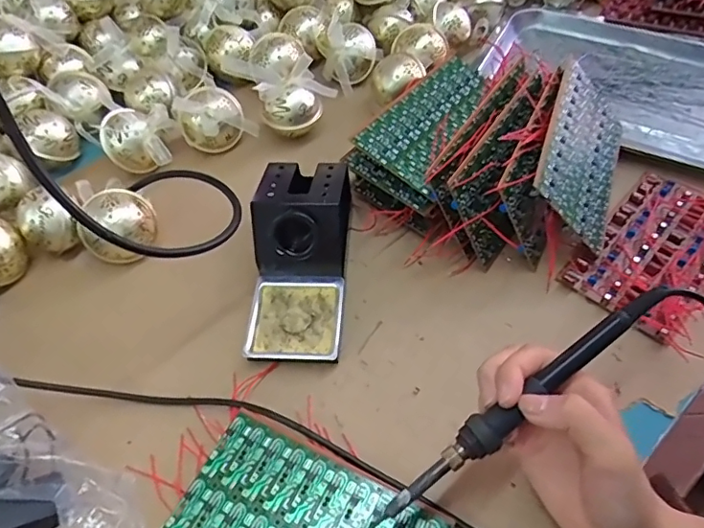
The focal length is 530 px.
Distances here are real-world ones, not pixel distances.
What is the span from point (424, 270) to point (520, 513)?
0.196 meters

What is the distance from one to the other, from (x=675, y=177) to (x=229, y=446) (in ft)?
1.440

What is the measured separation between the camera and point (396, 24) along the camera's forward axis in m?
0.577

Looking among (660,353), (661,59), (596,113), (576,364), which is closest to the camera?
(576,364)

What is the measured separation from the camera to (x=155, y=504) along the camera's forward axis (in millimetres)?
354

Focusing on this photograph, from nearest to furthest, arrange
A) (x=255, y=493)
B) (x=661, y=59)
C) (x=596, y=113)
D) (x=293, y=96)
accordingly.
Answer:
(x=255, y=493)
(x=596, y=113)
(x=293, y=96)
(x=661, y=59)

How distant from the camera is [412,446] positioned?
0.362 meters

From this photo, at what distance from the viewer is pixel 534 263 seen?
0.436 meters

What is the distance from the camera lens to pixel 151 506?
35.3 cm

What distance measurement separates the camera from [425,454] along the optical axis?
0.356 metres

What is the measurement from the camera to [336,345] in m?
0.393

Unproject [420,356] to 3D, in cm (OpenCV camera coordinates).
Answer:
(5.3, 7.0, 40.1)

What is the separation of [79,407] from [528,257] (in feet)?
1.168

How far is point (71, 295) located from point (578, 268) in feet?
1.385

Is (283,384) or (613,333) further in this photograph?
(283,384)

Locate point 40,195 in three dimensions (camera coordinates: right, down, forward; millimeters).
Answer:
(-256, -56, 448)

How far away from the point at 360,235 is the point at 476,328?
131 mm

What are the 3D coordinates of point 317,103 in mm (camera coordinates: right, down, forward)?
(-34, -162, 541)

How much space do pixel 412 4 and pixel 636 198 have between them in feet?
1.098

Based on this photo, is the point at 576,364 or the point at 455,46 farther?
the point at 455,46

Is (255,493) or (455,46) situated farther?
(455,46)

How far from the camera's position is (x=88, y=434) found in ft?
1.234

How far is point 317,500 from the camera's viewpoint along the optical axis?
0.337 m
